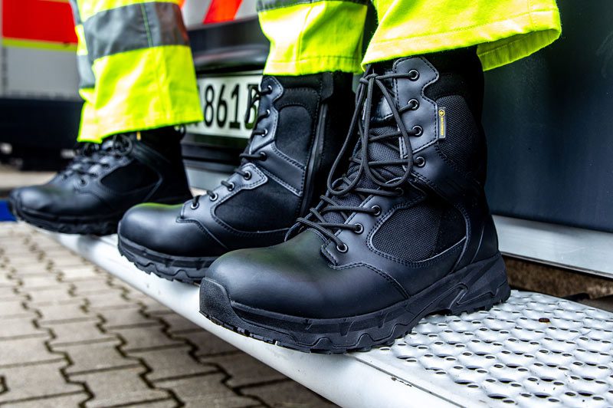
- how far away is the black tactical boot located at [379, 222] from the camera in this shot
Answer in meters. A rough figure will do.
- 1.02 m
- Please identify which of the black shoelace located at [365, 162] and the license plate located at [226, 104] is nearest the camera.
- The black shoelace
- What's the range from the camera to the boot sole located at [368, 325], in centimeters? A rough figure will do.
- 97 cm
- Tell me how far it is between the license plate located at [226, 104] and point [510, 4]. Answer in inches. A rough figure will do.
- 31 in
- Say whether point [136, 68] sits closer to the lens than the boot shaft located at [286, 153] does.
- No
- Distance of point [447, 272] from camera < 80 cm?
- No
